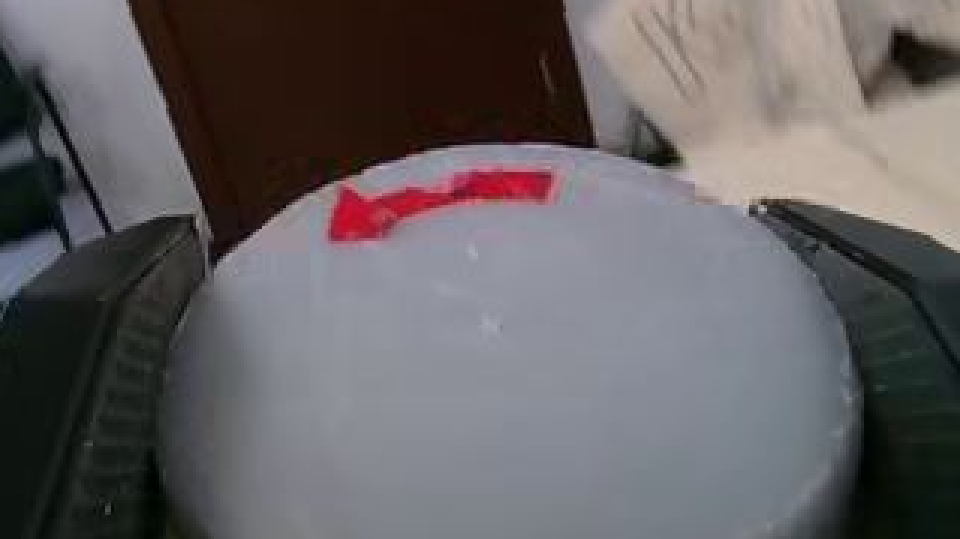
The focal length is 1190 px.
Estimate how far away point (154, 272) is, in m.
0.088
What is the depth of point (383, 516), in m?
0.074
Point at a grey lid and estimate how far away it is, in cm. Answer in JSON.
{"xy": [510, 459], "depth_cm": 7.5}
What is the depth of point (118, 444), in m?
0.075
